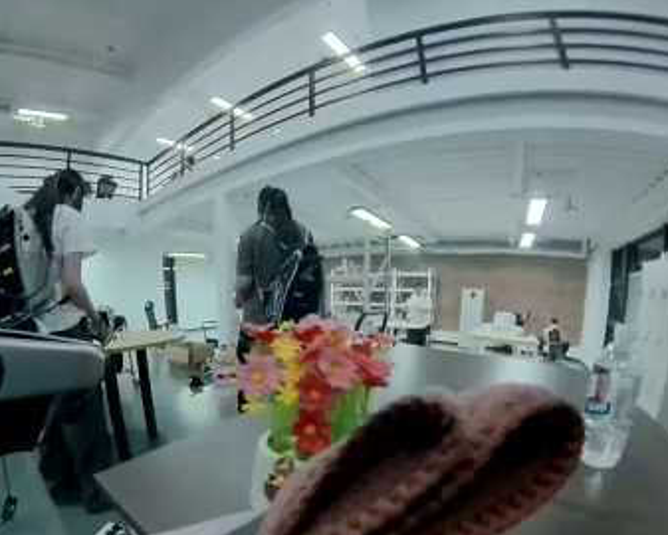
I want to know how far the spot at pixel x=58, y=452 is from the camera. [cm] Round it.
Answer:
94cm
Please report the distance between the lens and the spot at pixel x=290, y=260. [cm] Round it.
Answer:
147cm
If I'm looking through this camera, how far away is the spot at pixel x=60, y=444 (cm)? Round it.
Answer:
96cm
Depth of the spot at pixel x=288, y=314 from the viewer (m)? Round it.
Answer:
1.44m
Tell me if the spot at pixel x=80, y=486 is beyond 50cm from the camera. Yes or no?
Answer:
yes
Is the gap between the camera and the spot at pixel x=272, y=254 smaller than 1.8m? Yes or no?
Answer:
yes
